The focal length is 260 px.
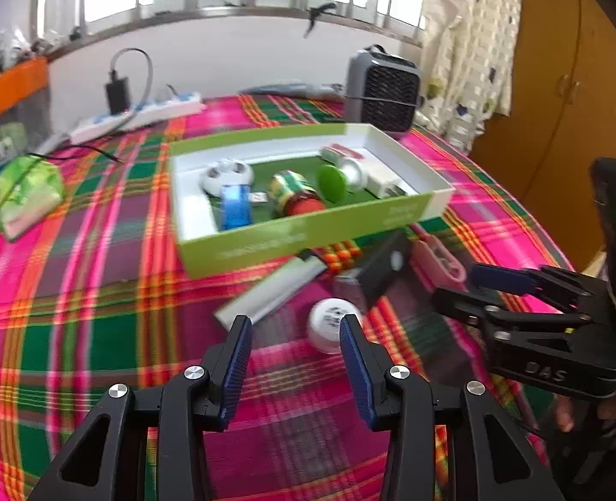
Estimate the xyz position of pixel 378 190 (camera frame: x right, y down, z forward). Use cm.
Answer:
(6.6, -5.7, 23.8)

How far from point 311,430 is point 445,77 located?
0.804 m

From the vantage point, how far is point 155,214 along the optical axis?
19.5 cm

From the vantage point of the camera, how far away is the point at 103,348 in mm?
114

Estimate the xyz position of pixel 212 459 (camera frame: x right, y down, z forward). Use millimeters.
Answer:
(-44, 99, 89)

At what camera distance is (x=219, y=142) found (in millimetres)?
238

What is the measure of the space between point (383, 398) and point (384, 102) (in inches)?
14.24

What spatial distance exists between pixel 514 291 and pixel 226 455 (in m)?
0.215

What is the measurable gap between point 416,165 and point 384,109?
126 millimetres

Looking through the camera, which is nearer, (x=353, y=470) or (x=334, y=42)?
(x=353, y=470)

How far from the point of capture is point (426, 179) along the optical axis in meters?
0.250

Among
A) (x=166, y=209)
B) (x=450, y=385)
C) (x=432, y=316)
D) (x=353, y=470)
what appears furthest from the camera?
(x=166, y=209)

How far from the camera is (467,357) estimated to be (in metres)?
0.141

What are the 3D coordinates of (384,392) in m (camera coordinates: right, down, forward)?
(0.025, 0.044, 0.071)

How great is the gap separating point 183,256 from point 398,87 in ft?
1.140

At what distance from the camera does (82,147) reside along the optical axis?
0.288 meters

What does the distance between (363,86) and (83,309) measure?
0.385m

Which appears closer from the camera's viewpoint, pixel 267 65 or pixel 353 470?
pixel 353 470

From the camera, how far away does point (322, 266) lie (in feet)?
0.551

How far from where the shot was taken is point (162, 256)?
0.167 metres

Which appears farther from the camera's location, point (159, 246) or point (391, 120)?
point (391, 120)

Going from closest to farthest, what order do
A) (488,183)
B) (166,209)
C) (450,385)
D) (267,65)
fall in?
(450,385) < (166,209) < (488,183) < (267,65)

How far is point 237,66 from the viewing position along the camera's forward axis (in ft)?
1.699
